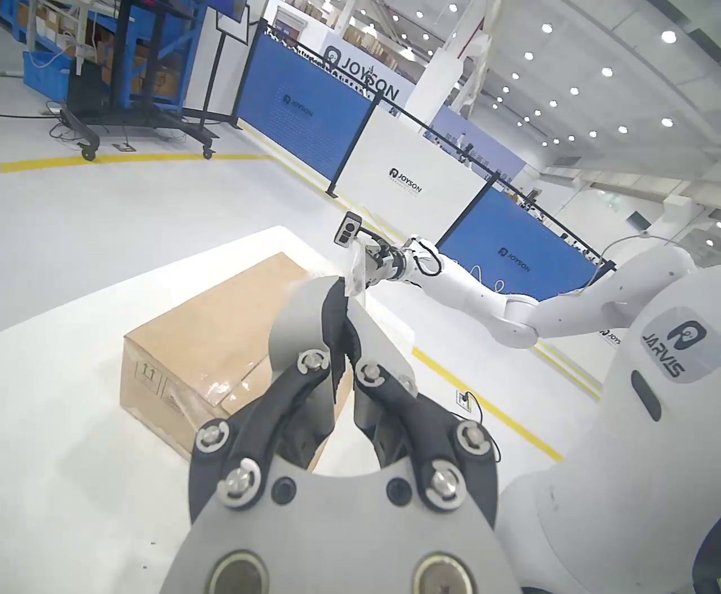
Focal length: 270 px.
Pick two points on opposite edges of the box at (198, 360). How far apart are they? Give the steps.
Real size: about 33.3 cm
Edges: (134, 416), (304, 269)
Size in the image = sqrt((304 - 134)^2 + (416 - 269)^2) = 225 px
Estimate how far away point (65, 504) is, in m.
0.26
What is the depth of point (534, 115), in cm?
526.9
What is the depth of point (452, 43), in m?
3.93
